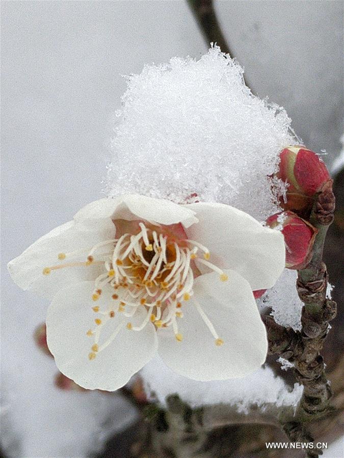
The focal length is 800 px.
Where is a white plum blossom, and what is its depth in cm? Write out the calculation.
Pixel: (153, 288)
Edge pixels: (23, 288), (271, 286)
Apparent size = √((271 - 23)² + (288 - 286)²) = 248 px
Physical size ≈ 2.3 cm
Distance = focal length × physical size / apparent size = 800 × 2.3 / 248 = 7.4 cm
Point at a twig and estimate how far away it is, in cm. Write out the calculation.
Pixel: (310, 326)
Edge pixels: (308, 455), (326, 182)
Apparent size = √((326 - 308)² + (455 - 182)²) = 274 px
Physical size ≈ 3.0 cm
Distance = focal length × physical size / apparent size = 800 × 3.0 / 274 = 8.8 cm
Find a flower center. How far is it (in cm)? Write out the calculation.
Pixel: (145, 278)
Edge pixels: (44, 273), (215, 265)
Apparent size = √((215 - 44)² + (273 - 265)²) = 171 px
Physical size ≈ 1.6 cm
Distance = focal length × physical size / apparent size = 800 × 1.6 / 171 = 7.5 cm
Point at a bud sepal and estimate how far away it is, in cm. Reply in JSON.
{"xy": [301, 177], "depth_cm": 7.5}
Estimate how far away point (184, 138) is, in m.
0.076
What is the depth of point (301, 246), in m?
0.072
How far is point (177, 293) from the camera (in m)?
0.075
